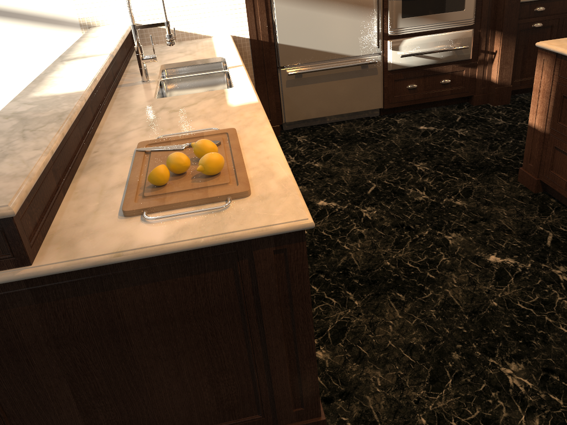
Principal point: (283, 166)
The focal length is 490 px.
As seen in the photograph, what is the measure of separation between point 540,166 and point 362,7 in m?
1.86

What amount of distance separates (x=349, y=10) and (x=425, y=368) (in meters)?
2.88

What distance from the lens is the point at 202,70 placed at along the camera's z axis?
3.23 meters

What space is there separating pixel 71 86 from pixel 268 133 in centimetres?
92

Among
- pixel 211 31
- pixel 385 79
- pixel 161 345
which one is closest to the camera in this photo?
pixel 161 345

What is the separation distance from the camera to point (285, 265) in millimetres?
1407

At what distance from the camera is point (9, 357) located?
4.56ft

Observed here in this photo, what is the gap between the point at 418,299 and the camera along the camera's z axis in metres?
2.31

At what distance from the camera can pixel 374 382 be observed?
191 cm

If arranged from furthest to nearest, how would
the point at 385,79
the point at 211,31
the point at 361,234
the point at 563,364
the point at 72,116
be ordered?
1. the point at 385,79
2. the point at 211,31
3. the point at 361,234
4. the point at 563,364
5. the point at 72,116

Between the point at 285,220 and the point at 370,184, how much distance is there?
2099 millimetres

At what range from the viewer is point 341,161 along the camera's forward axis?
12.2ft

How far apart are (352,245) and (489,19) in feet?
8.64

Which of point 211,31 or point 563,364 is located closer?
point 563,364

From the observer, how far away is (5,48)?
3629 millimetres

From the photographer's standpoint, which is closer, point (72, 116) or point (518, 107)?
point (72, 116)

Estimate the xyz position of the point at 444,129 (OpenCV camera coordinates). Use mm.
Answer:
(1342, -310, 4079)

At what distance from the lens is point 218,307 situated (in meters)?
1.44

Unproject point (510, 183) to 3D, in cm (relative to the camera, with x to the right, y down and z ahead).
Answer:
(148, 11, 318)

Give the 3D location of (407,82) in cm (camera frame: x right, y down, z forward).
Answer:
(110, -74, 431)

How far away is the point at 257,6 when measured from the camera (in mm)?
3812

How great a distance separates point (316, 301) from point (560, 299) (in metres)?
1.11
